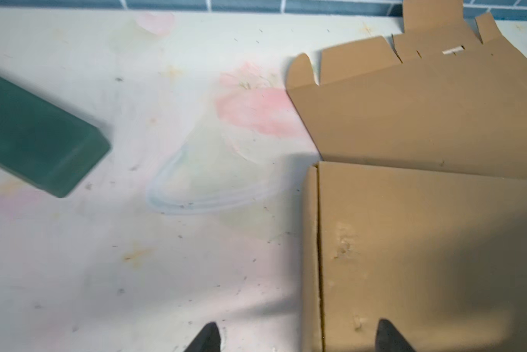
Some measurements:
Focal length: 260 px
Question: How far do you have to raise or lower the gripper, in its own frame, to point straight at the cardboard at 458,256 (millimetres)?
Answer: down 71 millimetres

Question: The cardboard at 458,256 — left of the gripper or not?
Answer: no

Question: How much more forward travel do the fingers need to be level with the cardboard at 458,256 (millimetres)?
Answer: 116 millimetres

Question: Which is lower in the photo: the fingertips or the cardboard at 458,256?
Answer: the fingertips

